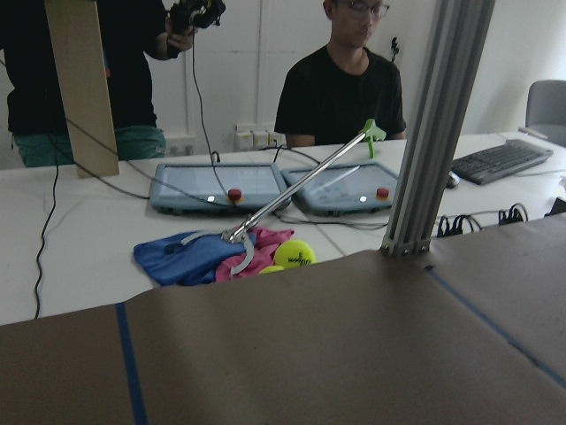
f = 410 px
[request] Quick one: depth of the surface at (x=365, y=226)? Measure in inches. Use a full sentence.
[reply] The surface at (x=365, y=226) lies at roughly 30 in from the camera.
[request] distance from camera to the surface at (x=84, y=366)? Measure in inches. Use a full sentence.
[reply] The range from the camera to the surface at (x=84, y=366) is 13 in.
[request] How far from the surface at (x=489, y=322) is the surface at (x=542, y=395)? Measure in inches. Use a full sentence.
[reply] From the surface at (x=542, y=395) to the surface at (x=489, y=322) it is 3 in.
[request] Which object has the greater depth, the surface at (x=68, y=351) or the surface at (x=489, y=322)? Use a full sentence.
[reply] Of the surface at (x=68, y=351) and the surface at (x=489, y=322), the camera is farther from the surface at (x=489, y=322).
